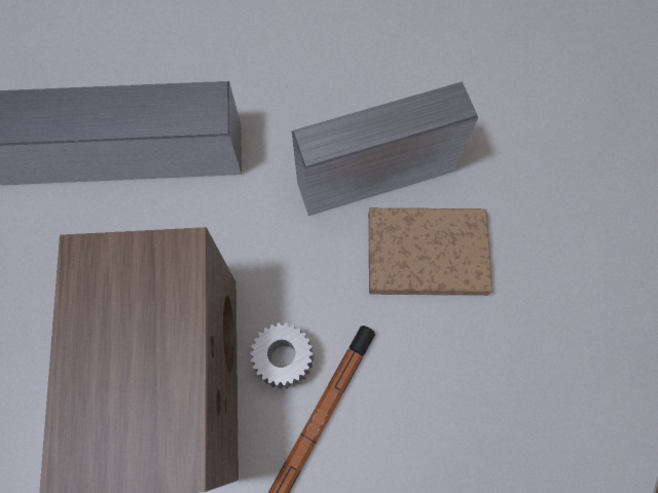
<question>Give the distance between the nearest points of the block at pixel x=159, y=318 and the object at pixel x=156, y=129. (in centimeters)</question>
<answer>5.7</answer>
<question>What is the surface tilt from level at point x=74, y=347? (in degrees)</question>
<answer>0</answer>
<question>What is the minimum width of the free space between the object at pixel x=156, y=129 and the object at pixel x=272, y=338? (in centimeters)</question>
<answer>8.4</answer>
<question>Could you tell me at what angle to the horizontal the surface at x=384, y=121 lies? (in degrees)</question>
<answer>0</answer>
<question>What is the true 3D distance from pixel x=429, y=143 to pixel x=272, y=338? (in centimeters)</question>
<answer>11.2</answer>
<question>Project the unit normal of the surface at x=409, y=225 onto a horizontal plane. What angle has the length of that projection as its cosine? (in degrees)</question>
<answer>90</answer>
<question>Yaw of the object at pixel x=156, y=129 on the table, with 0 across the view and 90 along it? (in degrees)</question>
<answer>3</answer>
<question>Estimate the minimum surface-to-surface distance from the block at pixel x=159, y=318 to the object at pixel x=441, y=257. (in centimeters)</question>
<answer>6.5</answer>
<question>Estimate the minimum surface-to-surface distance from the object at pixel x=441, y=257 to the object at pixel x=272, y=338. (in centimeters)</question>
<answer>3.8</answer>
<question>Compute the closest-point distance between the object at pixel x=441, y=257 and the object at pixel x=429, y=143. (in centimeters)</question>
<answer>0.8</answer>
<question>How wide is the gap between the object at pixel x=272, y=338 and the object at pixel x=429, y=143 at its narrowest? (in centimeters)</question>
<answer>5.9</answer>
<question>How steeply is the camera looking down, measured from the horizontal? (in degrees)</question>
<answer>72</answer>
